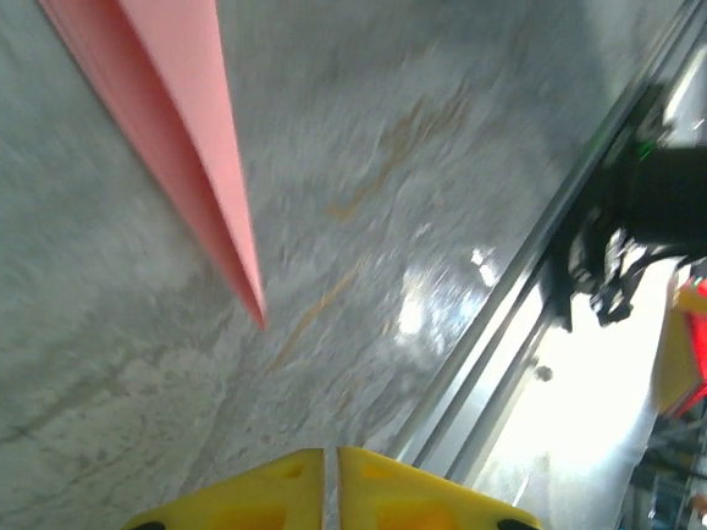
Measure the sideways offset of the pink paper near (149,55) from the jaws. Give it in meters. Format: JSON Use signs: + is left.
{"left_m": 0.031}

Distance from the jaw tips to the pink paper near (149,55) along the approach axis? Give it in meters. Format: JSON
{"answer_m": 0.020}

